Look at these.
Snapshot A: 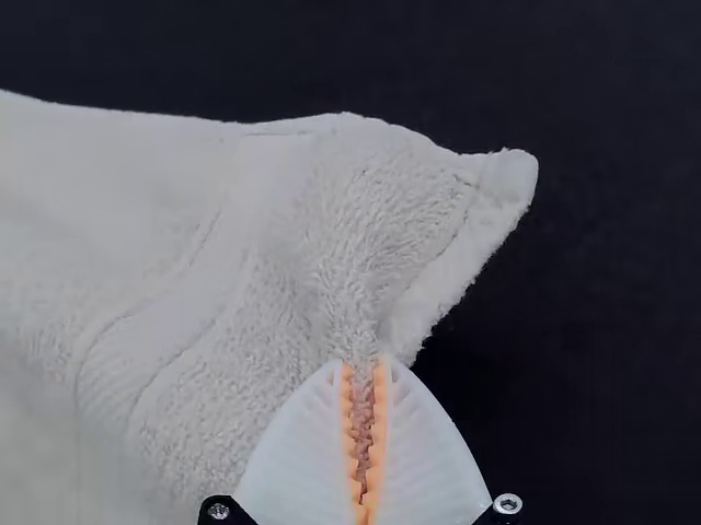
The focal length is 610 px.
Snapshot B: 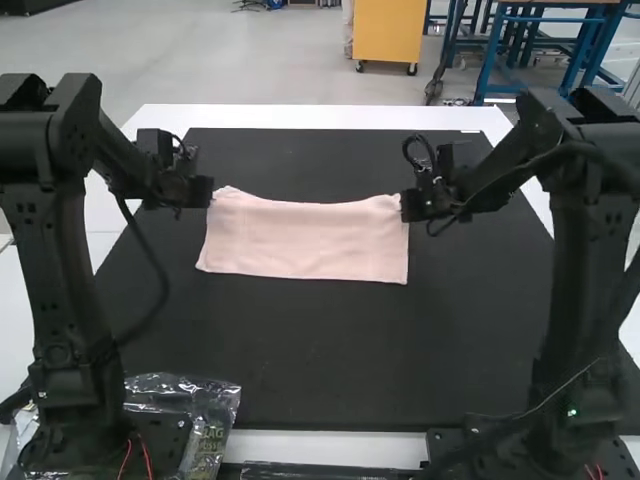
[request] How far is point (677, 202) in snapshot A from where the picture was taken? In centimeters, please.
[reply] 18.6 centimetres.
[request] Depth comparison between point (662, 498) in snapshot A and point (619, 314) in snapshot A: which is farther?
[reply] Point (619, 314) in snapshot A.
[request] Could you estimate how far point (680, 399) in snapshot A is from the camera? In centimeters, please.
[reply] 15.6 centimetres.
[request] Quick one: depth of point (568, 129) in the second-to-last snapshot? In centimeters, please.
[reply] 20.8 centimetres.
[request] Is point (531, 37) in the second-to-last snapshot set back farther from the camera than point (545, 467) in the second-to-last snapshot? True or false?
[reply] True.
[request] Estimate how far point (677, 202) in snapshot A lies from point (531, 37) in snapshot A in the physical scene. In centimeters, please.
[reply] 9.9 centimetres.
